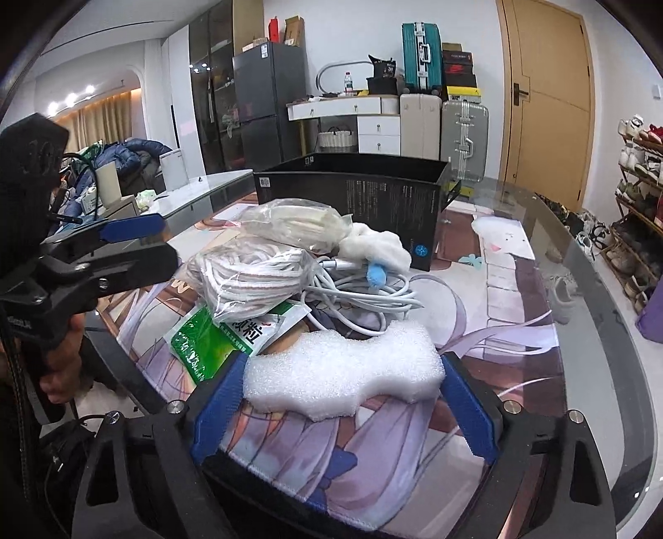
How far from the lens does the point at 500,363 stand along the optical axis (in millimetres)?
127

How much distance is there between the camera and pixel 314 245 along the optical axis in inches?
6.25

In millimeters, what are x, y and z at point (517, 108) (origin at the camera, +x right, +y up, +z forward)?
(1525, 1566, 1398)

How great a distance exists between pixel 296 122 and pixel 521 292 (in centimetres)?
249.5

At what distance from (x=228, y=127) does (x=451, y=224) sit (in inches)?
112.27

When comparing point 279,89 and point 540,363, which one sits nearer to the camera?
point 540,363

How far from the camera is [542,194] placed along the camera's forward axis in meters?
1.763

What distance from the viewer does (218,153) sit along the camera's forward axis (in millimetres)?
2406

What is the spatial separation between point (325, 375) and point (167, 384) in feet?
0.351

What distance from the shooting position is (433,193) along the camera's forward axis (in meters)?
0.167

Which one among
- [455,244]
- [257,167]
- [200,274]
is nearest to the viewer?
[200,274]

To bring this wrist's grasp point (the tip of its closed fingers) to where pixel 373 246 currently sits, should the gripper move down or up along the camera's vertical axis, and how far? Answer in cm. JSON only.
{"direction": "up", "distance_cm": 6.1}

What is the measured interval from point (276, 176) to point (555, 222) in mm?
450

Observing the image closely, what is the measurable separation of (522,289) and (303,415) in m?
0.196

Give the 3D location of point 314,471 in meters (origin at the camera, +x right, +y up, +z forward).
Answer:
(-0.013, -0.081, 0.090)

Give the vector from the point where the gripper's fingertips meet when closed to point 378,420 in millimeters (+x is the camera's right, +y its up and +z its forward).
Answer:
(16, -28, -19)

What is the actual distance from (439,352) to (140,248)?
0.553 feet

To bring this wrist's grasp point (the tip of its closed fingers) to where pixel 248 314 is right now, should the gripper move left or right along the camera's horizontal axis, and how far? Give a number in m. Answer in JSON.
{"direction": "left", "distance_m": 0.049}

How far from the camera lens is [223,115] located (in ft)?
6.780

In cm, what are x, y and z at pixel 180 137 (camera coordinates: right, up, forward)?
(-214.7, 197.8, 238.8)

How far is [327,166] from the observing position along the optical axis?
31.4 centimetres

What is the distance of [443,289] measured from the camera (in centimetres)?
18.7

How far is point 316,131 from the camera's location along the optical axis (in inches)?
86.85

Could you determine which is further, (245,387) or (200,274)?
(200,274)

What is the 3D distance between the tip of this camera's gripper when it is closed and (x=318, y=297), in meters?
0.042

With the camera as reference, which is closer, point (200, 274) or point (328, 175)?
point (200, 274)

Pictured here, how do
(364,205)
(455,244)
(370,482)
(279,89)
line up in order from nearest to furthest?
(370,482) < (364,205) < (455,244) < (279,89)
